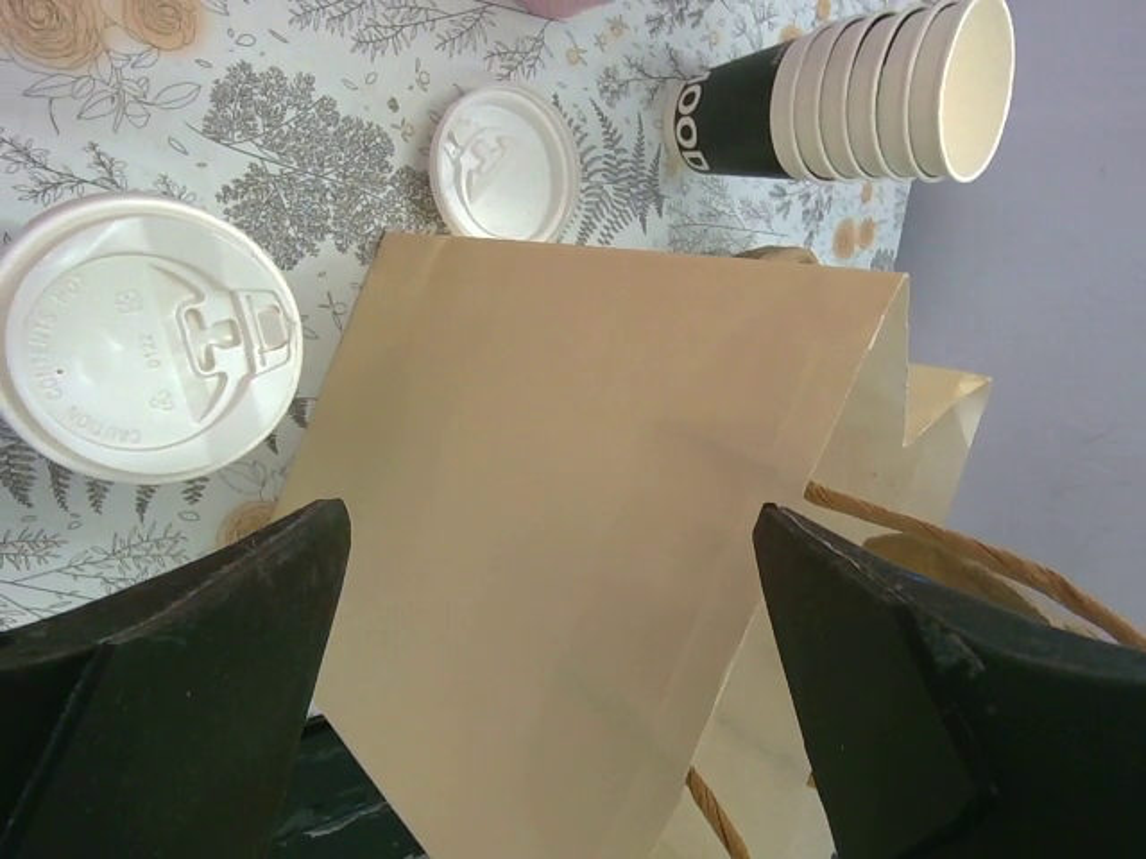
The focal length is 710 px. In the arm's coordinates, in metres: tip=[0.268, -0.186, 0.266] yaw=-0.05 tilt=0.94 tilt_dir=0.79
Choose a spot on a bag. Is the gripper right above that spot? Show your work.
Bag: at (555, 430)
Where the gripper would land: (199, 383)
Offset right in the picture ≈ 0.070 m
Offset up in the picture ≈ -0.004 m
Picture right, in the arm's axes = (cos(yaw), sin(yaw)) = (cos(-0.05), sin(-0.05)) = (0.999, -0.050)
Picture up, in the arm's axes = (-sin(yaw), cos(yaw)) = (0.050, 0.999)
Move = offset right * picture right + offset up * picture up = 0.070 * (0.999, -0.050) + (-0.004) * (0.050, 0.999) = (0.070, -0.007) m
Goal = tip + move = (0.268, -0.186) + (0.070, -0.007) = (0.338, -0.193) m
Length of the move = sqrt(0.070^2 + (-0.007)^2) = 0.070 m
Lined up (within 0.02 m)? 0.070 >= 0.02, so no
